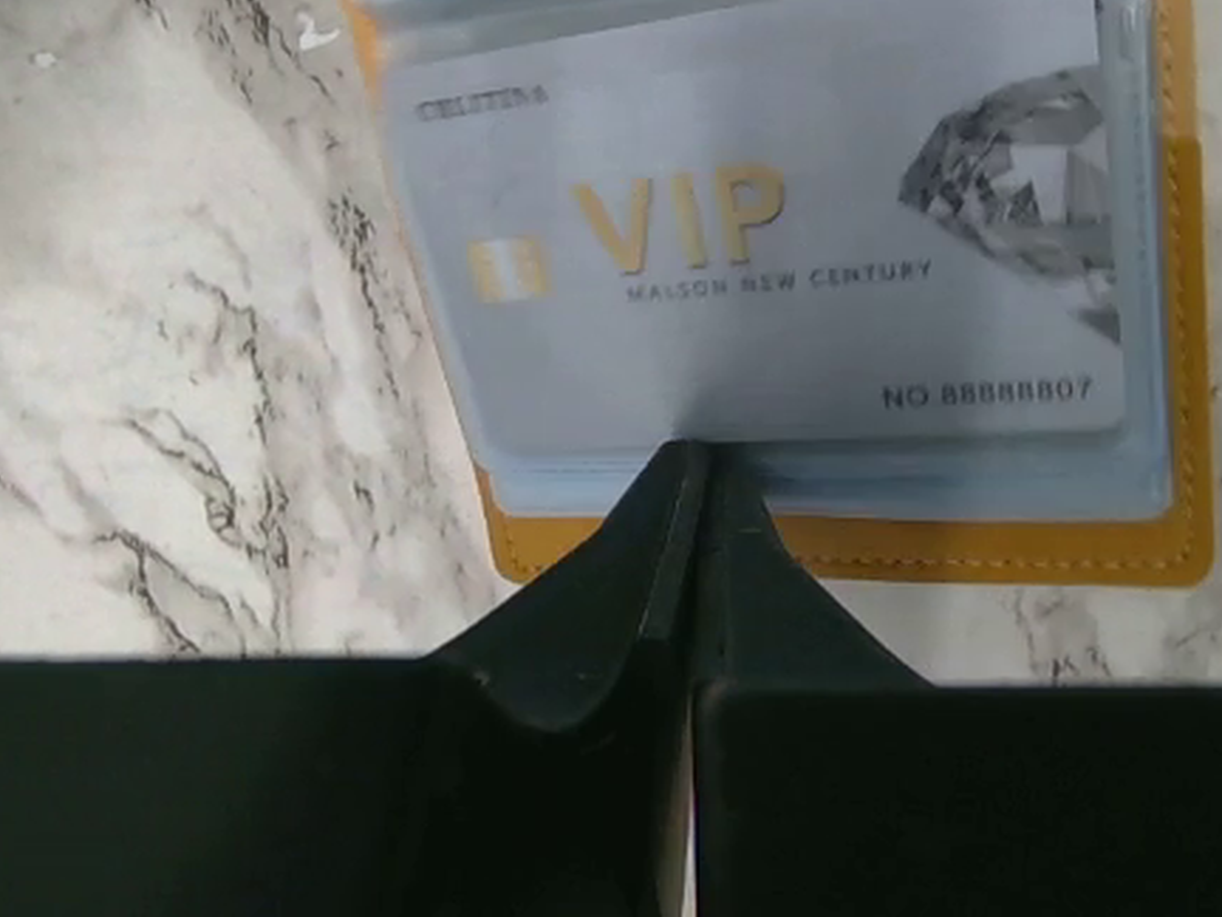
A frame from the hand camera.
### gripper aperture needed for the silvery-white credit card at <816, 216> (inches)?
2.0 in

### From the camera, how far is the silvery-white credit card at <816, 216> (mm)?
122 mm

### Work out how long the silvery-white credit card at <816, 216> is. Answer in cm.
8.6 cm

